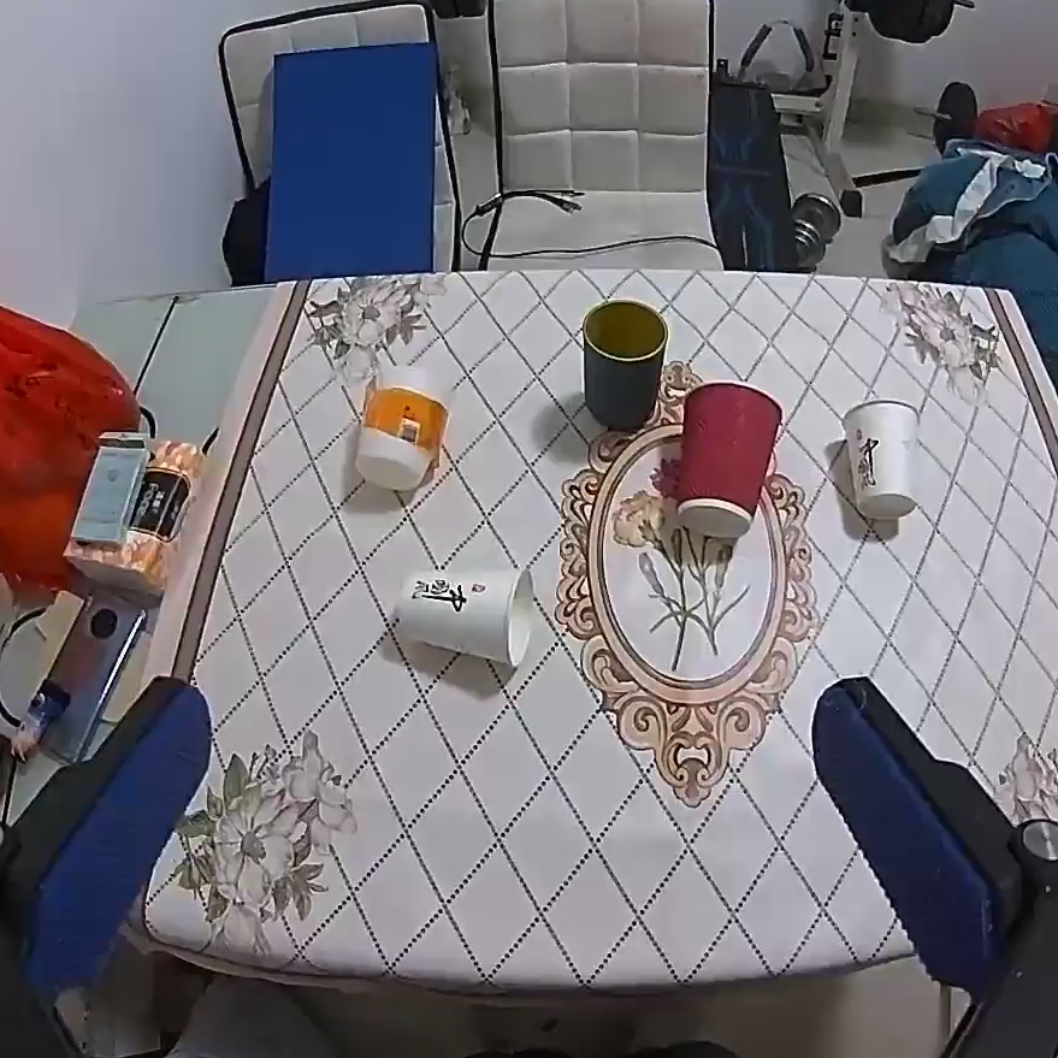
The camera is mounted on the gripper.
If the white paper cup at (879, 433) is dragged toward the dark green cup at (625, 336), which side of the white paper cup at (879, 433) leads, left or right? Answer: left
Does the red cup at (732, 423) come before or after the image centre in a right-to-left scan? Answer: before
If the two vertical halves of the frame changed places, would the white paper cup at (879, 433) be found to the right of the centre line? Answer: no
